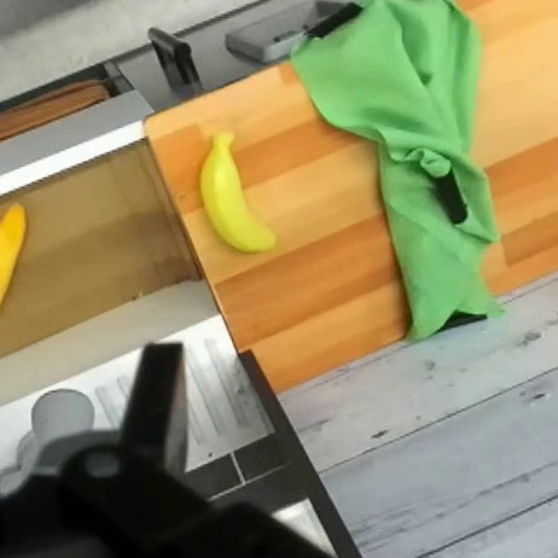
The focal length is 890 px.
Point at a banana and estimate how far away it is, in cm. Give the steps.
Location: (231, 196)
Edges: (209, 150), (251, 254)
Apparent span = sqrt((251 - 209)^2 + (254 - 150)^2) = 112 px
Physical span ≈ 8.3 cm
Distance from the camera = focal length * physical span / apparent span = 890 * 8.3 / 112 = 66.0 cm
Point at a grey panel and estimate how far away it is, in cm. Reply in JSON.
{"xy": [511, 440], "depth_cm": 57.9}
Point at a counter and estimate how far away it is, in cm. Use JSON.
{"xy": [309, 289], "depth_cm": 69.2}
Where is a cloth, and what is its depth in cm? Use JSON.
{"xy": [434, 122], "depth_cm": 64.1}
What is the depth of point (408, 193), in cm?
67.0
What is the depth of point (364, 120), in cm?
64.7
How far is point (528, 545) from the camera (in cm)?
50.2
